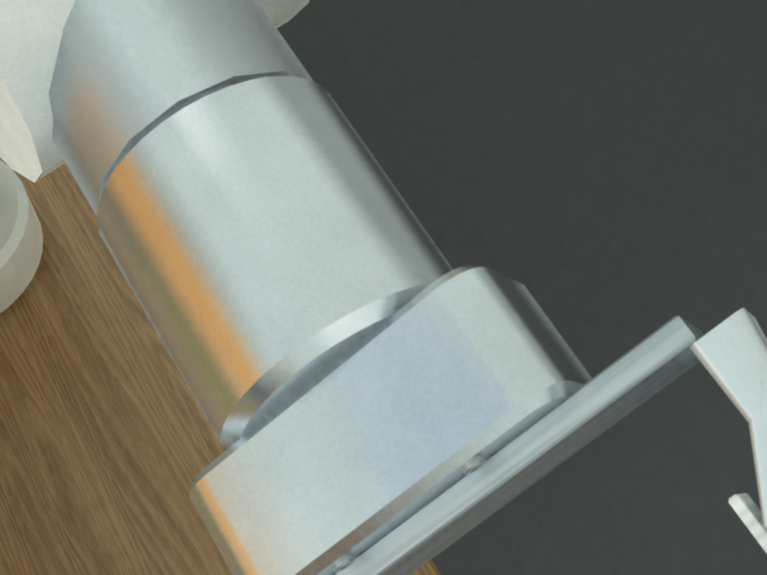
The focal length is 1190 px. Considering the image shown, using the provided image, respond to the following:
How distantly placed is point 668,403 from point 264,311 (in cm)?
112.4

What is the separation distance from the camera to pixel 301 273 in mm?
238

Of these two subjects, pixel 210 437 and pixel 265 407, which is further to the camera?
pixel 210 437

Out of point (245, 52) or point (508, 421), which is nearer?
point (508, 421)

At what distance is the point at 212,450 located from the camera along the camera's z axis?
1.836 ft

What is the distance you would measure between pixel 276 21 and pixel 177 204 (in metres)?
0.089

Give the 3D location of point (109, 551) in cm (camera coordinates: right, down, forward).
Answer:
(-12.3, 11.8, 53.3)

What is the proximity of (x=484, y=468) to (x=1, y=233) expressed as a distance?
16.53 inches

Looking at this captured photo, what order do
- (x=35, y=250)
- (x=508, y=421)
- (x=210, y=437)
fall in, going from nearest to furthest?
(x=508, y=421) → (x=210, y=437) → (x=35, y=250)

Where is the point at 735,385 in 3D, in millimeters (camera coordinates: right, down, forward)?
(65, 18, 220)

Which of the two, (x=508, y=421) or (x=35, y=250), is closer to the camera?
(x=508, y=421)

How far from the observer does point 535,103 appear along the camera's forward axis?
1.560 metres

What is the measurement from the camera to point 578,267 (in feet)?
4.627

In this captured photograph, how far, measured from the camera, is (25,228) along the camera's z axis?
600mm

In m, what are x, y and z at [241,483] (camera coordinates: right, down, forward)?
(-0.029, 0.040, 0.245)

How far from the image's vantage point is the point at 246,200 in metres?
0.245

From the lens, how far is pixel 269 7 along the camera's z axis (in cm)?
31.0

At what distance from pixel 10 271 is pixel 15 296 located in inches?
0.70

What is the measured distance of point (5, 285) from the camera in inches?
23.44

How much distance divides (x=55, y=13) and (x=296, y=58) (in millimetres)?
56

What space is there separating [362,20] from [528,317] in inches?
57.96

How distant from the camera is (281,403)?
0.246 metres

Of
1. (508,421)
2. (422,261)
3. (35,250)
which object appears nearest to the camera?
(508,421)
